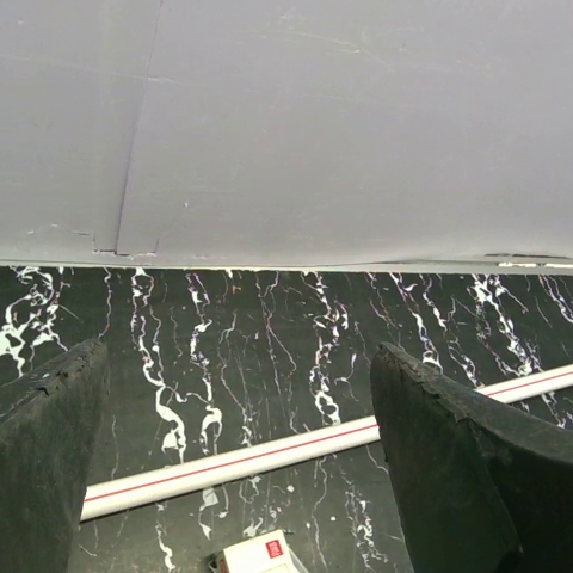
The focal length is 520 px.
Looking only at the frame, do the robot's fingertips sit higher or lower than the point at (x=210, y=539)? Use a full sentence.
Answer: The robot's fingertips are higher in the frame.
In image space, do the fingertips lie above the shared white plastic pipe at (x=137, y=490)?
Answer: Yes.
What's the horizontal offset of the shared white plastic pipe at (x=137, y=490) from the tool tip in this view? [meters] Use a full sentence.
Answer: The side-to-side move that centers the gripper on the shared white plastic pipe at (x=137, y=490) is 0.089 meters to the left.
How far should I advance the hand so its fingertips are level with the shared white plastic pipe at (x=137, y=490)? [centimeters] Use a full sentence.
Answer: Moving straight along its axis, the tool tip reaches the level of the shared white plastic pipe at (x=137, y=490) after 6.6 centimeters.
